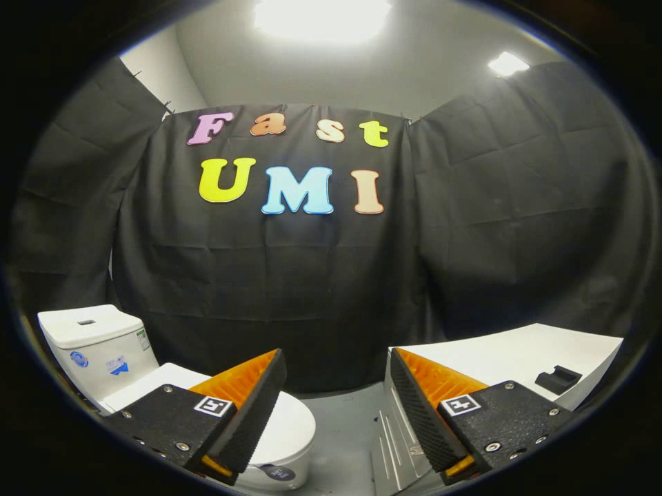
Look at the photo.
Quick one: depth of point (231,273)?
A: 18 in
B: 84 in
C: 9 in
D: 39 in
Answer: D
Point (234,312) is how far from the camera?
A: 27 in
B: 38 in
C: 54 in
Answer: B
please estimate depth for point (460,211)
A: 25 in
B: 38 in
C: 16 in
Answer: B
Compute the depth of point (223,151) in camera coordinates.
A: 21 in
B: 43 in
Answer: B
